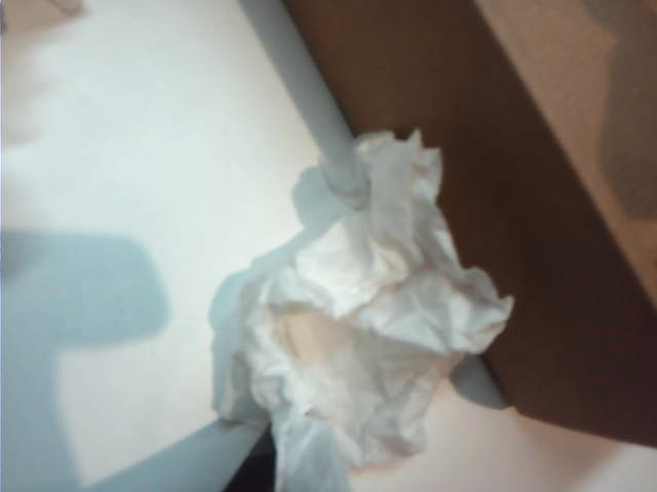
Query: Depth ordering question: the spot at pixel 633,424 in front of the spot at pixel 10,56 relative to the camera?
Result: Yes
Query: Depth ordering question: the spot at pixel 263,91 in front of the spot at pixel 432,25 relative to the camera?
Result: No
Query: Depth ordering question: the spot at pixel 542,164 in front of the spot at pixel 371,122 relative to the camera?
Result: Yes
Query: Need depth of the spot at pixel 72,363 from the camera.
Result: The camera is 10.4 cm from the spot at pixel 72,363.
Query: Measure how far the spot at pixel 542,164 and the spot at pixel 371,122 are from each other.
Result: Close to 5.3 cm.
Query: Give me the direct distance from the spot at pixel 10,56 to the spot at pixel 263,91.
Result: Roughly 6.0 cm.
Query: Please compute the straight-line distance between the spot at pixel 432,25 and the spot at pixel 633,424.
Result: 8.7 cm
